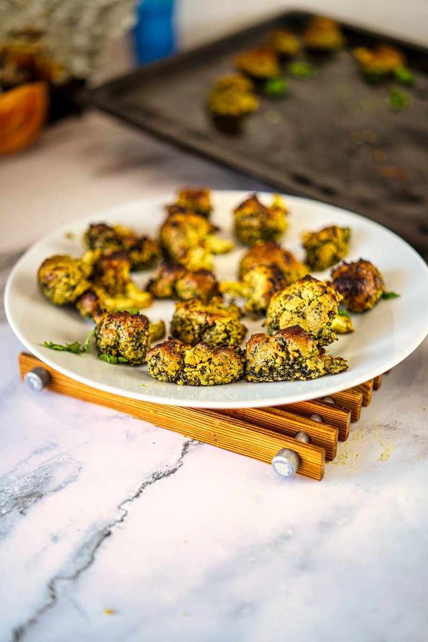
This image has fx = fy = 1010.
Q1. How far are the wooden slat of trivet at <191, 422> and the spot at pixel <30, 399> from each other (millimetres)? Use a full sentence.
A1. In the real scene, the wooden slat of trivet at <191, 422> and the spot at pixel <30, 399> are separated by 106 mm, point to point.

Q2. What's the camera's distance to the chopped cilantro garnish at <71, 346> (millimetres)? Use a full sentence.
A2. The camera is separated from the chopped cilantro garnish at <71, 346> by 587 mm.

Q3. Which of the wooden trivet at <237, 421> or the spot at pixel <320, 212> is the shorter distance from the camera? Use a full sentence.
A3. Of the wooden trivet at <237, 421> and the spot at pixel <320, 212>, the one in front from the camera's view is the wooden trivet at <237, 421>.

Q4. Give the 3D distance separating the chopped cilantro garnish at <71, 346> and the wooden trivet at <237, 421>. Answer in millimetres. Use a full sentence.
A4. The actual distance between the chopped cilantro garnish at <71, 346> and the wooden trivet at <237, 421> is close to 109 mm.

